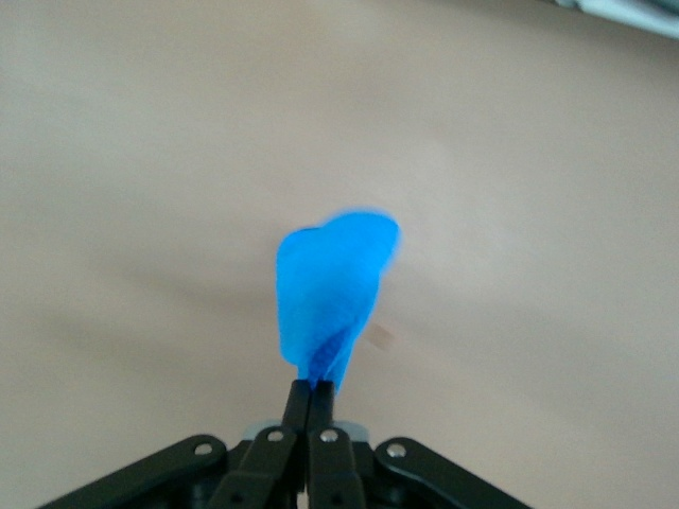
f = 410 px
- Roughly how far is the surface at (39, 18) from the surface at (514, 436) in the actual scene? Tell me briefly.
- roughly 83.4 cm
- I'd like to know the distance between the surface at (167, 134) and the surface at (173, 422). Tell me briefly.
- Approximately 38.5 cm.
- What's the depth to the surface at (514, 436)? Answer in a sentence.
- I'd say 50.6 cm.
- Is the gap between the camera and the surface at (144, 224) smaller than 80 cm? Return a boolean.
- true
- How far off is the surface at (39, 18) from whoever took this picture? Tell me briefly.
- Estimated at 55.6 cm.
